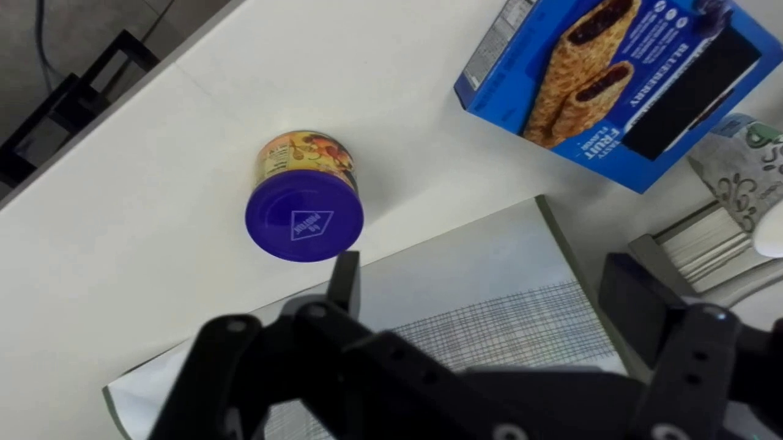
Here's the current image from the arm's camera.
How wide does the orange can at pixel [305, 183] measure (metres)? 0.079 m, roughly.
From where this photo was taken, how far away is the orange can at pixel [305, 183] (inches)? I'd say 12.5 in.
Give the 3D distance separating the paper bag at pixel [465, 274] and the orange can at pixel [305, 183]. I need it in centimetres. About 16.9 cm apart.
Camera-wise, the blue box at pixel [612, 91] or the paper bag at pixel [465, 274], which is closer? The blue box is closer to the camera.
